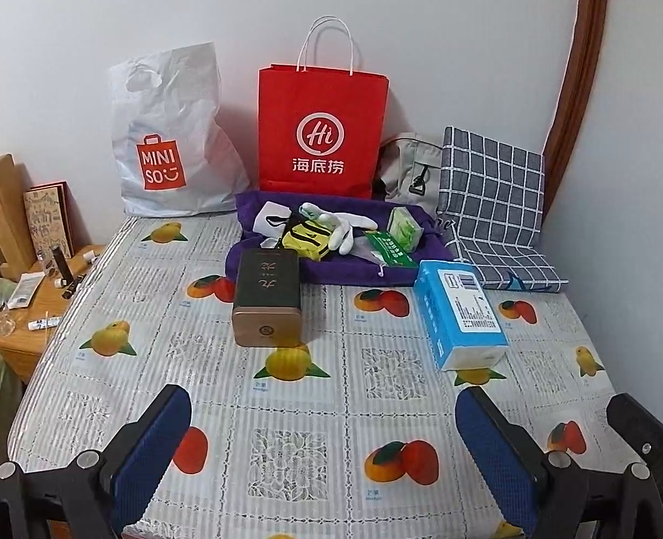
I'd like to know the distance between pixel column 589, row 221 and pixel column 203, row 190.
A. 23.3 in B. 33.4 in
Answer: B. 33.4 in
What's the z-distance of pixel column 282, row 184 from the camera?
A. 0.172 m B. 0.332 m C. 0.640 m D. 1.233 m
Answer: C. 0.640 m
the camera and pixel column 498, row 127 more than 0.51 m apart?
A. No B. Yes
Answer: B. Yes
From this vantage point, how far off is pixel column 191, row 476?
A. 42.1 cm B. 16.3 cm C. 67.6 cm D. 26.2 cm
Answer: D. 26.2 cm
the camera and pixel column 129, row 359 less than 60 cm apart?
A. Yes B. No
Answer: A. Yes
